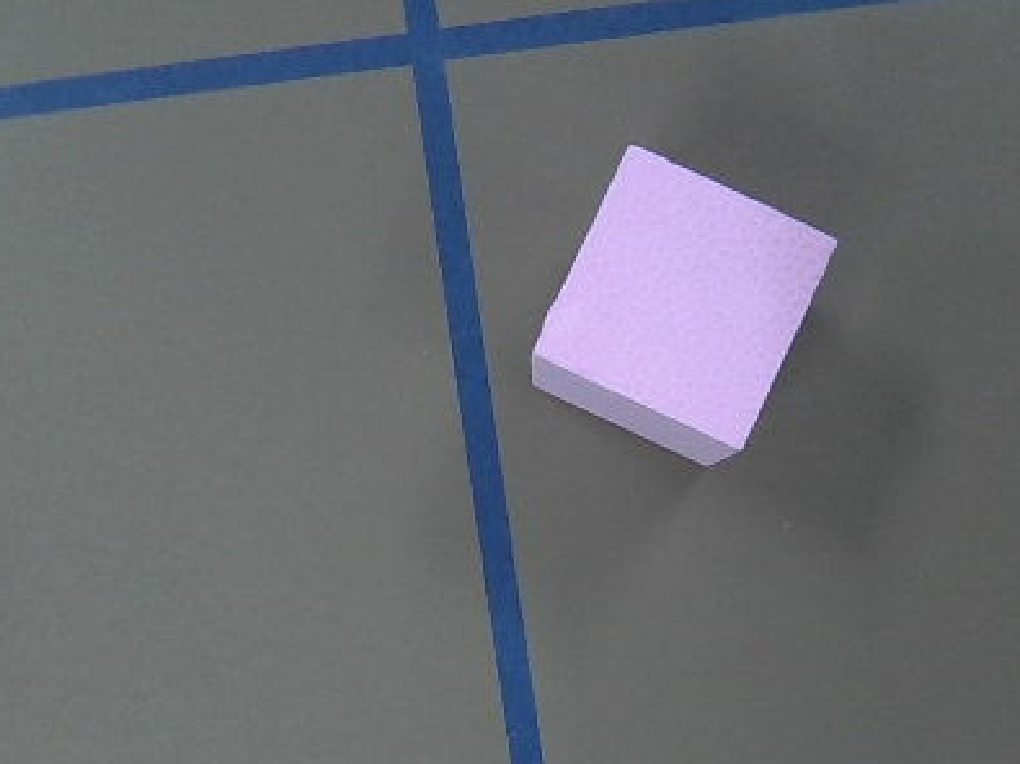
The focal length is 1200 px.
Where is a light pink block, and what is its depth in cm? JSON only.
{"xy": [688, 290], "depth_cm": 30.9}
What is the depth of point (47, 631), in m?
0.370
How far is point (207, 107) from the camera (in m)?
0.373
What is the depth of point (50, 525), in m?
0.371
